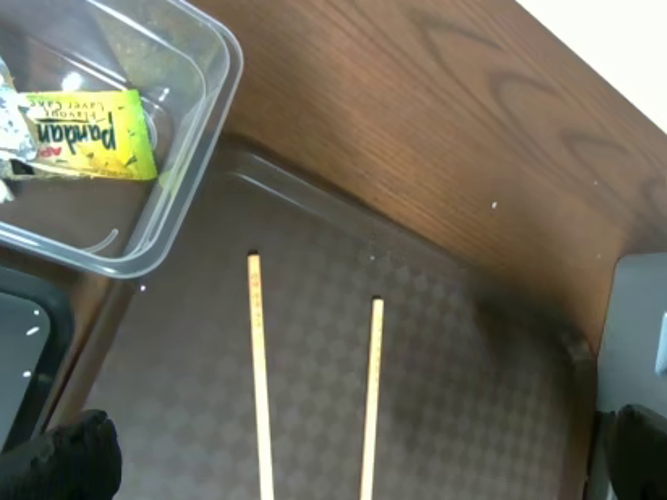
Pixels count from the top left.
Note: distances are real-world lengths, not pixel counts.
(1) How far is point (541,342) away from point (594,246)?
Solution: 12.9 centimeters
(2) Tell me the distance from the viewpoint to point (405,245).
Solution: 40.6 centimeters
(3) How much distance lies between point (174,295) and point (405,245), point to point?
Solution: 17.6 centimeters
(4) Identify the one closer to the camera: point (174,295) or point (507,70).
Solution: point (174,295)
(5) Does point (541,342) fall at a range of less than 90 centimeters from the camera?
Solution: yes
